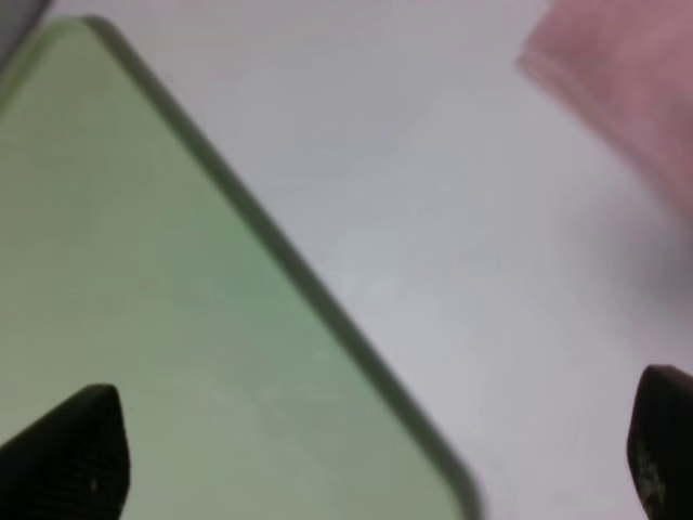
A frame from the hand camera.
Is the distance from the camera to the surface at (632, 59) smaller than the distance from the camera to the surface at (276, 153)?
Yes.
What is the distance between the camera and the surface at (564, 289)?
It's 28.1 cm away.
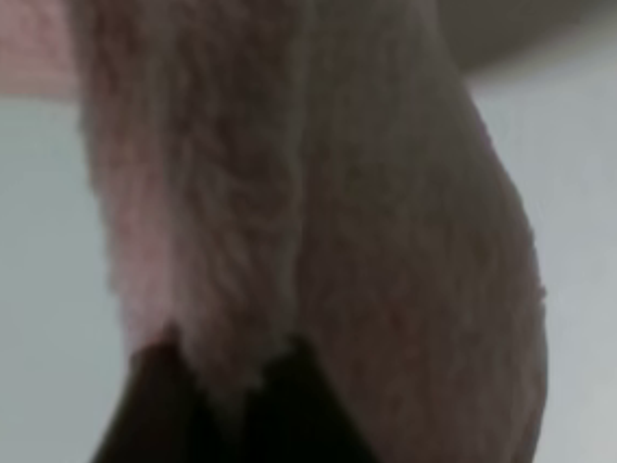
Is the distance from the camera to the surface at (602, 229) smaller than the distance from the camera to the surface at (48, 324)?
Yes.
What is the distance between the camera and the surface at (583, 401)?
It's 28.1 cm away.
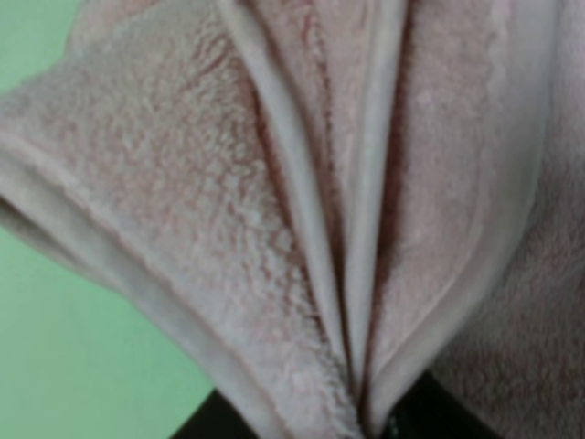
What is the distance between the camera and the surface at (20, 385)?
It's 21.7 cm away.
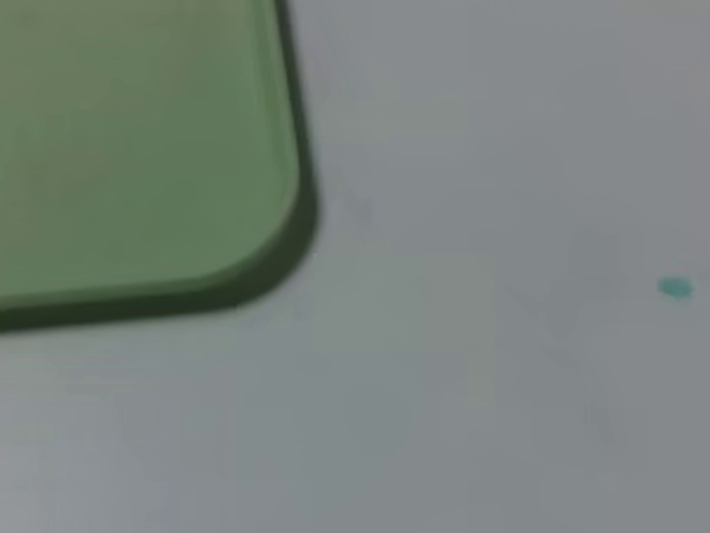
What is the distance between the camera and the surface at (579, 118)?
It's 41.3 cm away.
